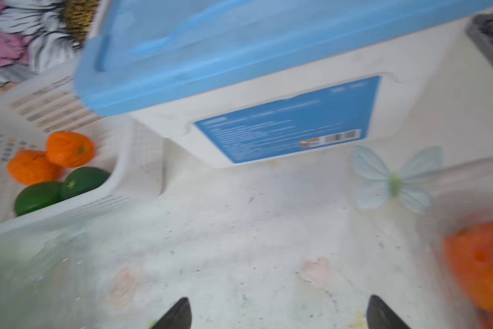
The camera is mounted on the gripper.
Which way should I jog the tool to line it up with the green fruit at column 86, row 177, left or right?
That's left.
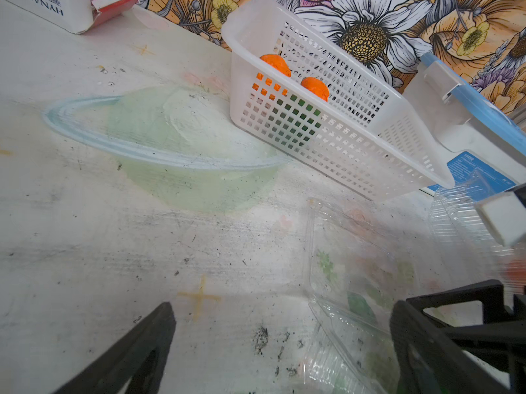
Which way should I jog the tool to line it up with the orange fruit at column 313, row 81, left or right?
That's right.
